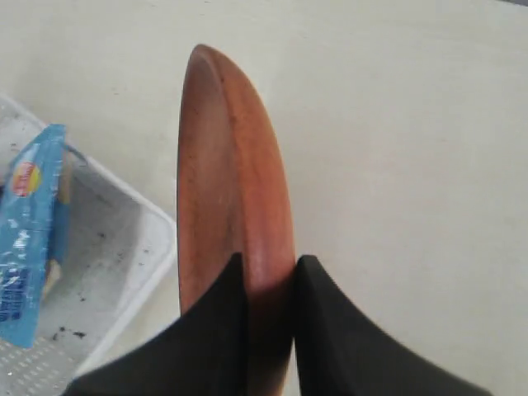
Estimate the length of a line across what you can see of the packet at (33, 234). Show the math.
True size ≈ 12.1 cm
Opposite edges: (33, 139), (33, 340)
Size in the image = 340 - 139 = 201 px
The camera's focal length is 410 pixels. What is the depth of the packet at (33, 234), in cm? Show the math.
Distance from the camera = focal length · true size / size in the image = 410 · 12.1 / 201 = 24.7 cm
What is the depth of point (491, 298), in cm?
33.7
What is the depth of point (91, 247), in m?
0.340
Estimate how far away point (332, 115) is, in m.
0.359
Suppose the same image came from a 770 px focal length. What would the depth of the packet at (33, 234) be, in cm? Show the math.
Distance from the camera = focal length · true size / size in the image = 770 · 12.1 / 201 = 46.4 cm
